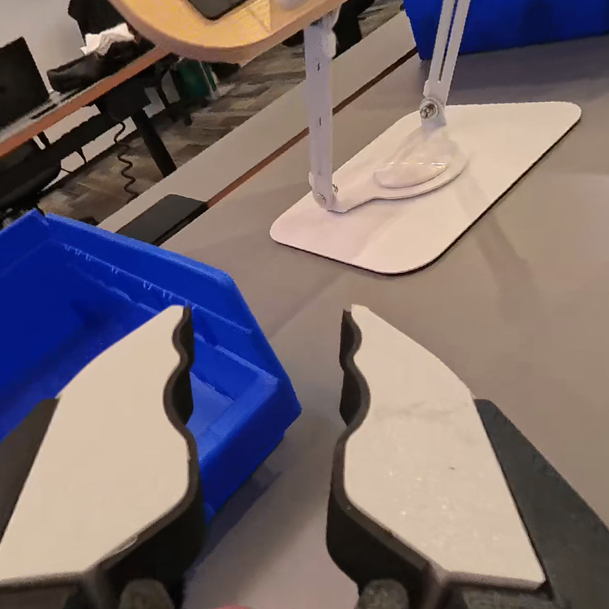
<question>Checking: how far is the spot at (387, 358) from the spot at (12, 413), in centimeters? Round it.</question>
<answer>35 cm</answer>
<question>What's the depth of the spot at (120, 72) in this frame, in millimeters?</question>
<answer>1549 mm</answer>
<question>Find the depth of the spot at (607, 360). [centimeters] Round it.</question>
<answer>22 cm</answer>
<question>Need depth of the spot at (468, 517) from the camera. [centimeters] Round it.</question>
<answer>7 cm</answer>
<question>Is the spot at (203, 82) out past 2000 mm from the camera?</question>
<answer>yes</answer>
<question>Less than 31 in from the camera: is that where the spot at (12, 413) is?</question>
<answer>yes</answer>
